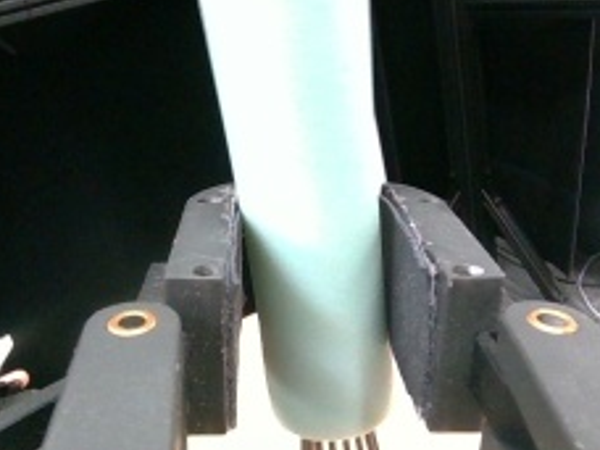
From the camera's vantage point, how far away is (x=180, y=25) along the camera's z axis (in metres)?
1.123

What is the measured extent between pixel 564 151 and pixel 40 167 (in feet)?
3.921

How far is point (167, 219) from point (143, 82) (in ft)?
0.978

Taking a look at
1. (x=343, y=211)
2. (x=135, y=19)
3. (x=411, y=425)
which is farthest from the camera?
(x=135, y=19)

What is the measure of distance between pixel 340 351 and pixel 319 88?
4.3 cm

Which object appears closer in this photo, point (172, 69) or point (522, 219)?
point (172, 69)

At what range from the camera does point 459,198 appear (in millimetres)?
1558

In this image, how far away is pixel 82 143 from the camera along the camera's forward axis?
1.116 meters

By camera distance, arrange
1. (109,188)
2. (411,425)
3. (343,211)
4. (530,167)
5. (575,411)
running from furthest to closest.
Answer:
(530,167), (109,188), (411,425), (343,211), (575,411)

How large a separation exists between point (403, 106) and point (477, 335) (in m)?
1.383

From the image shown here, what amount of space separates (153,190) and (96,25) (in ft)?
1.147

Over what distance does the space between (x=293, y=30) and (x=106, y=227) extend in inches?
46.62

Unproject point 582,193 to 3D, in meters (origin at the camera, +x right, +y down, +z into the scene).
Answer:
(0.730, -0.082, 1.502)

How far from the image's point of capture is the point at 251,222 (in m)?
0.094

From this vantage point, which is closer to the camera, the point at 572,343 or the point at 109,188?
the point at 572,343

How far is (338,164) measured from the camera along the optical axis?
0.286 feet

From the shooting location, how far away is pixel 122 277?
4.069ft

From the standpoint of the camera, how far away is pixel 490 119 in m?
1.505

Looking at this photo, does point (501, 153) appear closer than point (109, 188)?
No

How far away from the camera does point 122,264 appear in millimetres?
1231

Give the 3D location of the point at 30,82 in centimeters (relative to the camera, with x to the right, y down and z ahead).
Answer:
(-50.3, -26.5, 103.8)

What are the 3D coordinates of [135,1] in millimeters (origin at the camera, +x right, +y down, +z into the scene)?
(-315, -428, 1071)

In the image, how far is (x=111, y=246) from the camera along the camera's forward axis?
120.9cm
